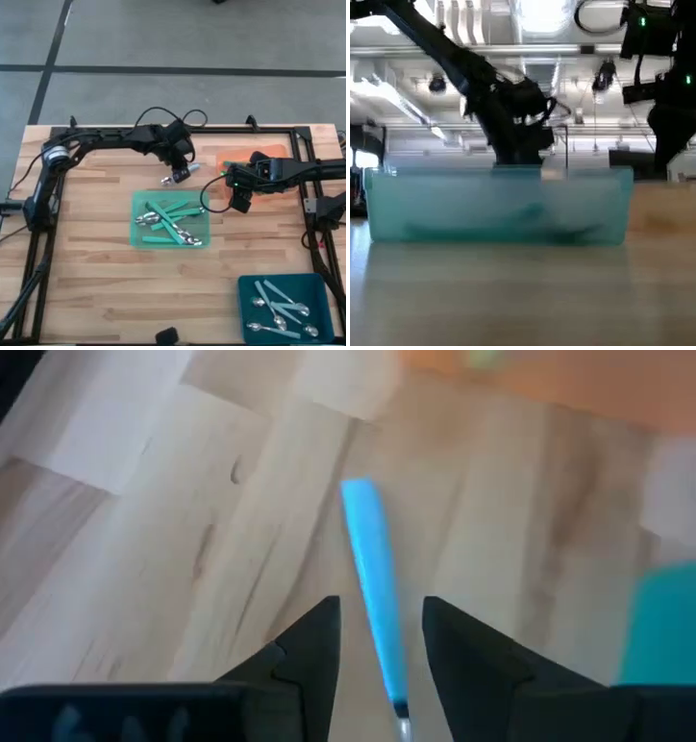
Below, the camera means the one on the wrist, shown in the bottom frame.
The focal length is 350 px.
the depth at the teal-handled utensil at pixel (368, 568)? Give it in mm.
140 millimeters

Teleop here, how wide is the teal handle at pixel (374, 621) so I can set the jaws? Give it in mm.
14 millimeters

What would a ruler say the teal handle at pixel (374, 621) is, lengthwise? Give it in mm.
91 millimeters

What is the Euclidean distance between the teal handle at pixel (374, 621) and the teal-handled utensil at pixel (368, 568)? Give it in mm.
21 millimeters

